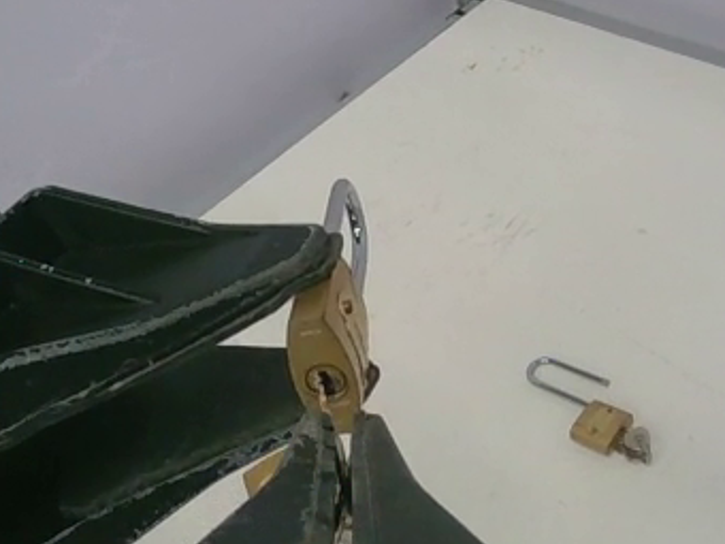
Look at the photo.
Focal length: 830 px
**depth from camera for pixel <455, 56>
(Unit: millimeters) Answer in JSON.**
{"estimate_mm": 835}

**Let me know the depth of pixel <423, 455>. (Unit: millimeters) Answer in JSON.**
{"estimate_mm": 535}

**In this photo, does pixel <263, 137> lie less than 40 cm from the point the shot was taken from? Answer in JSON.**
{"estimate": false}

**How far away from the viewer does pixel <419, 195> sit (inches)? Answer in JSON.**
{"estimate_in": 28.1}

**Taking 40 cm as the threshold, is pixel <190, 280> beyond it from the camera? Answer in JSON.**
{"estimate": false}

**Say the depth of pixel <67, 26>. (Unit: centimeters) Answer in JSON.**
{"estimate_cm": 73.2}

